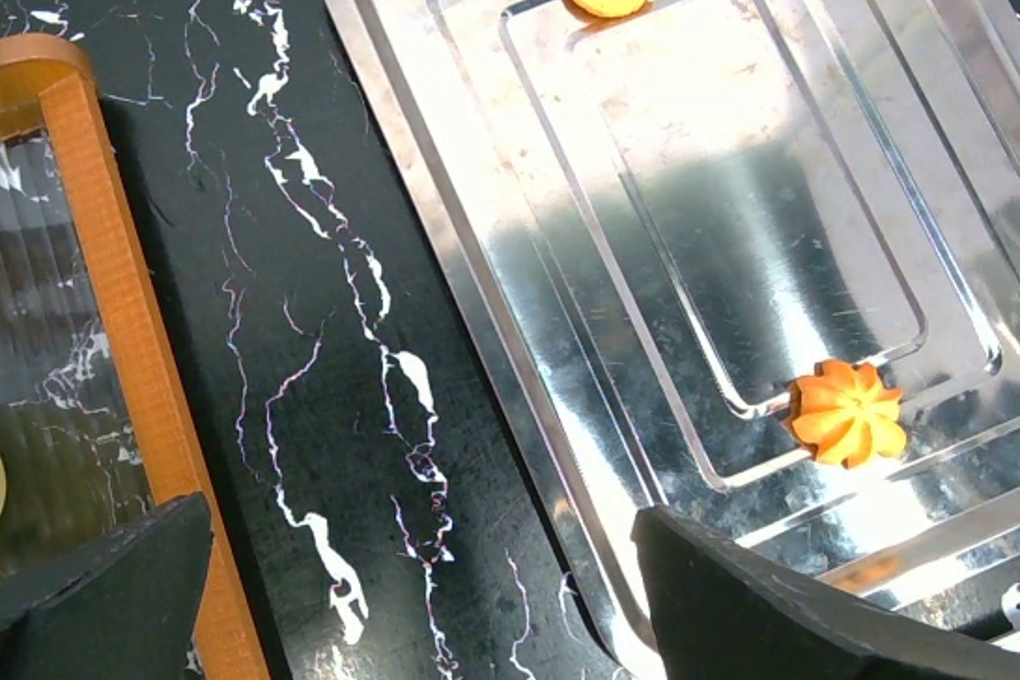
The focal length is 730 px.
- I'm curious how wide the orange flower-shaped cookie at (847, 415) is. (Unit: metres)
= 0.038
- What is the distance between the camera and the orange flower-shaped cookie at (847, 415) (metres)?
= 0.275
